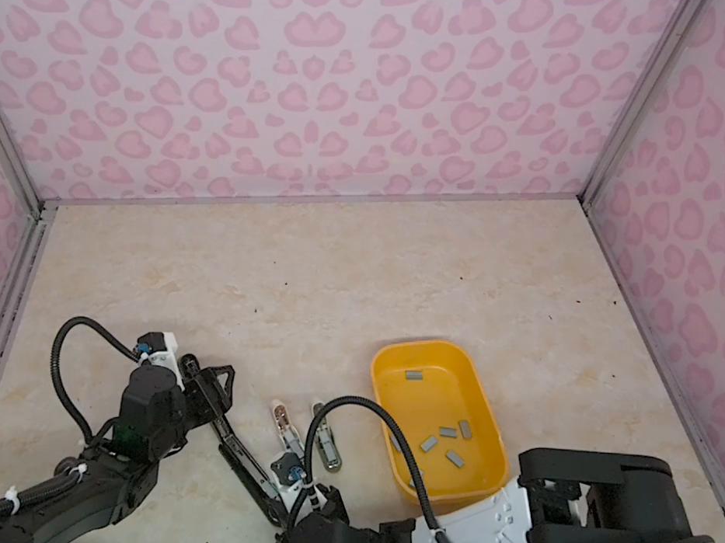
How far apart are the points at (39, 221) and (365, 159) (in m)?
0.701
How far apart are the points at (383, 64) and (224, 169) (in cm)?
38.3
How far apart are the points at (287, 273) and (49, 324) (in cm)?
44.5
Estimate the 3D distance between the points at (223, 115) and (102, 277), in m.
0.387
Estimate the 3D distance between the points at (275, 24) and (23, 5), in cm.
41.0
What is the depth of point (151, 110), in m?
1.101
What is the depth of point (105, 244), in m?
1.172
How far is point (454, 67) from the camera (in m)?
1.038
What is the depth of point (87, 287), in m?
1.107
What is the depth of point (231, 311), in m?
1.058
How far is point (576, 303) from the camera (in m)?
1.068
